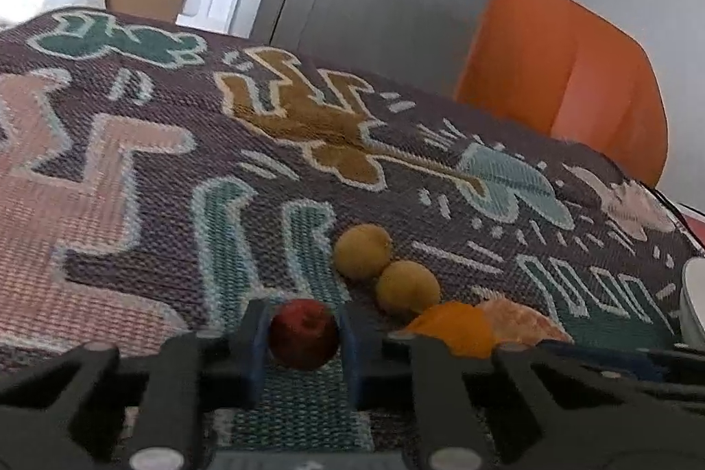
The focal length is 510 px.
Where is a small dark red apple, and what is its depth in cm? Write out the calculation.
Pixel: (304, 338)
Edge pixels: (304, 299), (304, 370)
Size in pixels = 370 - 299 = 71 px
True size ≈ 1.8 cm
Depth = focal length · true size / size in pixels = 510 · 1.8 / 71 = 12.9 cm
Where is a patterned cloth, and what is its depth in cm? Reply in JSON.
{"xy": [82, 177], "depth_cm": 22.5}
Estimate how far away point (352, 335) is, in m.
0.116
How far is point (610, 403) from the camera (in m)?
0.072
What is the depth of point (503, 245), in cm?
30.5
